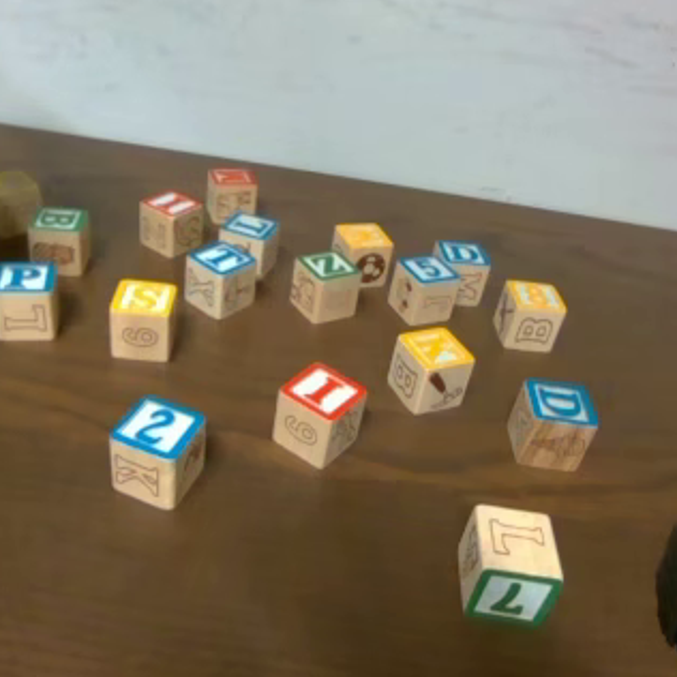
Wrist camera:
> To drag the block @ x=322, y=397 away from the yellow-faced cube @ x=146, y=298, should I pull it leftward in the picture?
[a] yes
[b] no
[b] no
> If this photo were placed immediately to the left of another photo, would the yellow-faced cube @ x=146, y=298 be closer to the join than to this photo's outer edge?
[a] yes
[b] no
[b] no
